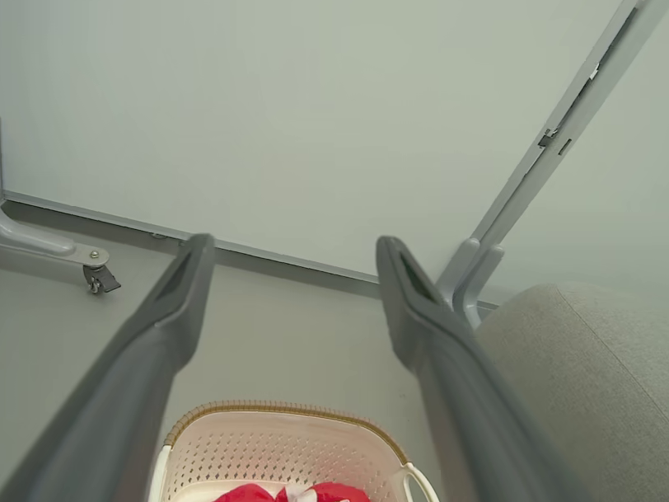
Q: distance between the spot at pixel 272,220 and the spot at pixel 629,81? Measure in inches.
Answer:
~28.0 in
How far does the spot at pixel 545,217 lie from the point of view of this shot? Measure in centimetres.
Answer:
~93.2 cm
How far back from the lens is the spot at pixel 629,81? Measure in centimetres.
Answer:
~77.1 cm
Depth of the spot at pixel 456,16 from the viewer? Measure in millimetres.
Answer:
~647 mm
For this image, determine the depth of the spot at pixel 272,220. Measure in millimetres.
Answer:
~818 mm
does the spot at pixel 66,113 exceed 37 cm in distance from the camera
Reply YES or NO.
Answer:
YES
